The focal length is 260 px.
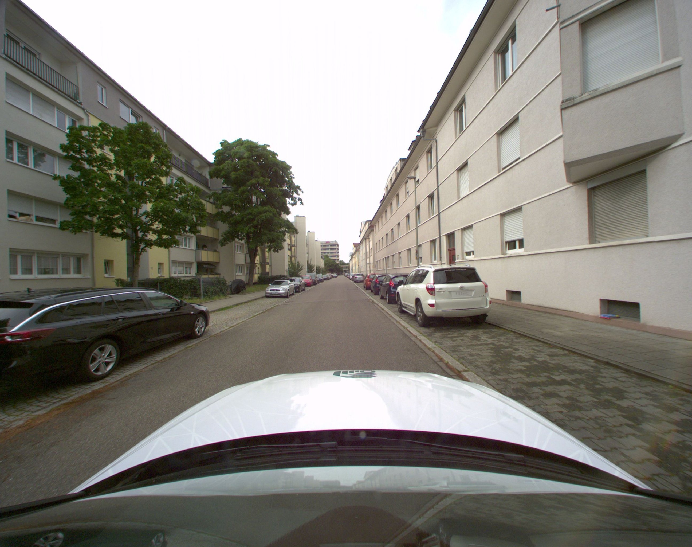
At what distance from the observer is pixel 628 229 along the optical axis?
5.50 m

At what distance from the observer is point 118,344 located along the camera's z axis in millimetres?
4699

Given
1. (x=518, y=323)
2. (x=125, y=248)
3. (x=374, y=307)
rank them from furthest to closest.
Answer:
(x=125, y=248) → (x=374, y=307) → (x=518, y=323)

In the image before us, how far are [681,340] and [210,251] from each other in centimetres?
3329

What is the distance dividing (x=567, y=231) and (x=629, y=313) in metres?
2.33

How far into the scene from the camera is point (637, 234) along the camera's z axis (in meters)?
5.34

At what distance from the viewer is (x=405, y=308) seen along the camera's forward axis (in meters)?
8.96

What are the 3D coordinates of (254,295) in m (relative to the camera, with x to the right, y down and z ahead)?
(-7.37, 1.77, 19.83)

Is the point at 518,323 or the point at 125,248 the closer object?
the point at 518,323

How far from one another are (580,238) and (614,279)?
1.25 metres

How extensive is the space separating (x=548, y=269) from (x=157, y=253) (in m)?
26.5

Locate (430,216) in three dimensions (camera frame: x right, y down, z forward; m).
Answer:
(5.39, -3.72, 17.60)

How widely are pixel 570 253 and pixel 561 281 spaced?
0.80m

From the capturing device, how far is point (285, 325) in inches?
320

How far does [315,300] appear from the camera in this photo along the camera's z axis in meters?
15.6

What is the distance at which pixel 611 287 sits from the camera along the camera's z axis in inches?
227

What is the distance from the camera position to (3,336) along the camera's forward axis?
11.3ft

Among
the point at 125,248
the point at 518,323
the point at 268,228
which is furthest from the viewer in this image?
the point at 268,228

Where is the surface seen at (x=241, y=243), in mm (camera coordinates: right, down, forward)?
(-14615, -3791, 34544)

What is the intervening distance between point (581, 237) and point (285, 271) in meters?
38.5

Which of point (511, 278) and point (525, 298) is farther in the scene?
point (511, 278)

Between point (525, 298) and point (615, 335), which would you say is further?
point (525, 298)

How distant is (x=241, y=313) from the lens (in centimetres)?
1144
